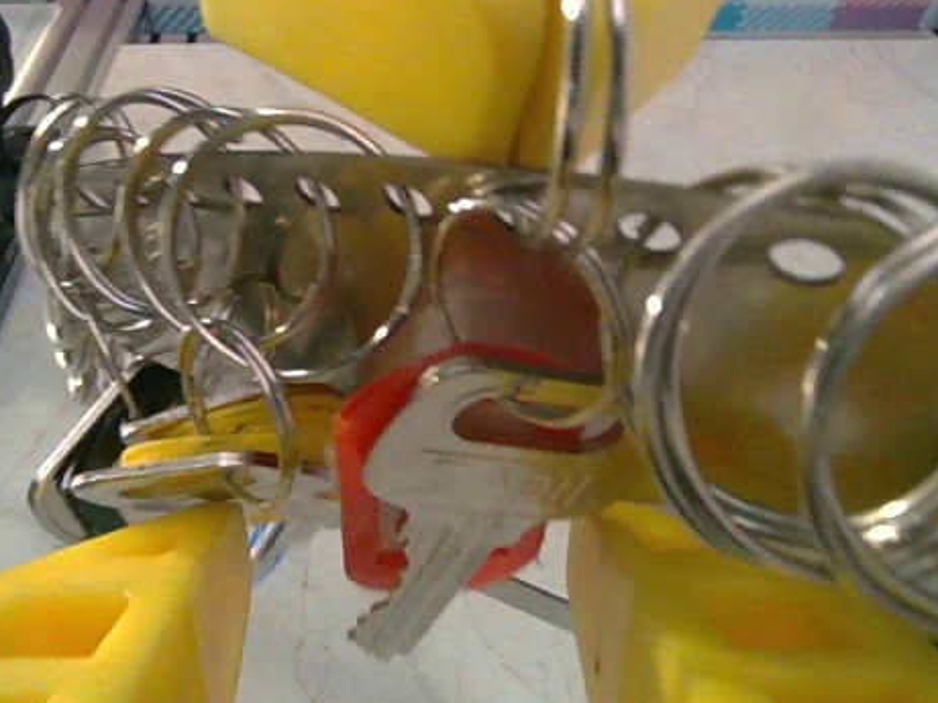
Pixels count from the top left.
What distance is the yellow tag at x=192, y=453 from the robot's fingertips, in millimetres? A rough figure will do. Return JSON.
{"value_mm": 27}
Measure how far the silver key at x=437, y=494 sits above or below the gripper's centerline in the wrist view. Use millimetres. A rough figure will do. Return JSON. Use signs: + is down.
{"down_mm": -15}
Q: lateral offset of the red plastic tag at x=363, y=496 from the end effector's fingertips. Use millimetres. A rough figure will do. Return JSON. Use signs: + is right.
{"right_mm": -5}
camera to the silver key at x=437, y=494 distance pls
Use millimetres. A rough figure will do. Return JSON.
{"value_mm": 79}
